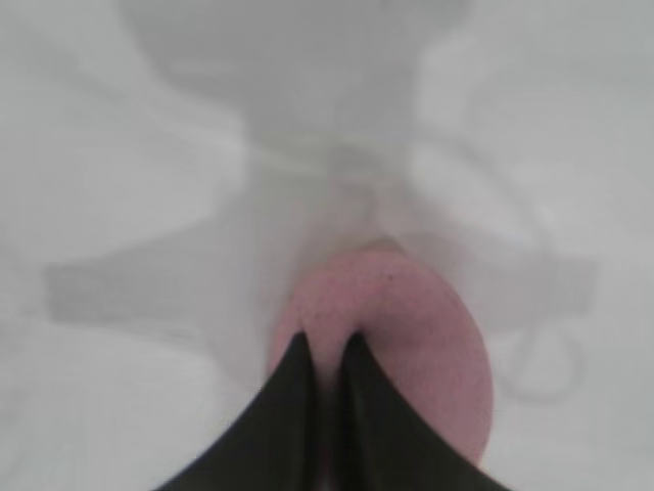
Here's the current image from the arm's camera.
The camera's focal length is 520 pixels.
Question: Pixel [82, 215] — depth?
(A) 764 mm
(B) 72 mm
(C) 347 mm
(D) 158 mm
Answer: D

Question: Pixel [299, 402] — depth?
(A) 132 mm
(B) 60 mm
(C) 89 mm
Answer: C

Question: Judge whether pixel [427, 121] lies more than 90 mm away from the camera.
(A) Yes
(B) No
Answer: A

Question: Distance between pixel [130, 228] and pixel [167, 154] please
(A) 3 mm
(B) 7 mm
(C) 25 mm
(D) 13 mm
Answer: C

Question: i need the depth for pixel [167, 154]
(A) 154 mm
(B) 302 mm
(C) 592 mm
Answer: A

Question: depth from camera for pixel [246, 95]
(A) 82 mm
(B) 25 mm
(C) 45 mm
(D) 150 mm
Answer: D

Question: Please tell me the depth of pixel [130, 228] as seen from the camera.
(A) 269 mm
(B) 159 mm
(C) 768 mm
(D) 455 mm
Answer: B

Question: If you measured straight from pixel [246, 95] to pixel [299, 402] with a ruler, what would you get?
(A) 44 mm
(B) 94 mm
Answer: B

